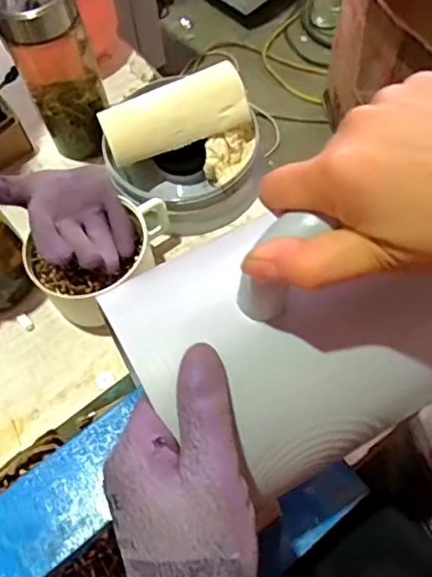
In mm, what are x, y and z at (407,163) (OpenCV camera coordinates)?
(72, -47, 218)

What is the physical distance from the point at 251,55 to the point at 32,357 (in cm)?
142.7

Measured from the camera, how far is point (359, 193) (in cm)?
22.5

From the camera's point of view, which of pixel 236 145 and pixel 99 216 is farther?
pixel 236 145

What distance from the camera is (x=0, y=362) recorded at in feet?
1.802

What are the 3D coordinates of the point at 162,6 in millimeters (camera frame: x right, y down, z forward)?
(-135, -712, 1431)

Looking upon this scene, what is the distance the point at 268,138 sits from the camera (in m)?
1.505

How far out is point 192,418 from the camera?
265 mm

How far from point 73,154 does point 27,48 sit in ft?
0.480

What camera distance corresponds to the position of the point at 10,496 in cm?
38.4

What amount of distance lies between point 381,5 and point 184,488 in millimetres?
845

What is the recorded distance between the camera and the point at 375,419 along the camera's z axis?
32.8cm

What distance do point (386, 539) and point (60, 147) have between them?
0.509 meters

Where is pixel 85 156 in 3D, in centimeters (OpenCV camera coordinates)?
(-14.6, -14.8, 64.6)

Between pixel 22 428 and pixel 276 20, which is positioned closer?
pixel 22 428

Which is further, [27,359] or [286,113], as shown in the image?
[286,113]

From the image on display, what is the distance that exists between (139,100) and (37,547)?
0.389 metres

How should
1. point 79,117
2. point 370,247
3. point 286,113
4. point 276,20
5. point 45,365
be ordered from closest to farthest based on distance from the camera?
point 370,247, point 45,365, point 79,117, point 286,113, point 276,20

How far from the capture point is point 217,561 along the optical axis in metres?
0.245

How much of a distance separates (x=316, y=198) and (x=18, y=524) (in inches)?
11.01

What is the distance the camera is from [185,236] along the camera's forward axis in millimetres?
589

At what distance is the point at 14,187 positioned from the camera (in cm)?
51.5

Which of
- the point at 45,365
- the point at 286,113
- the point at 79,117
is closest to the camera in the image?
the point at 45,365
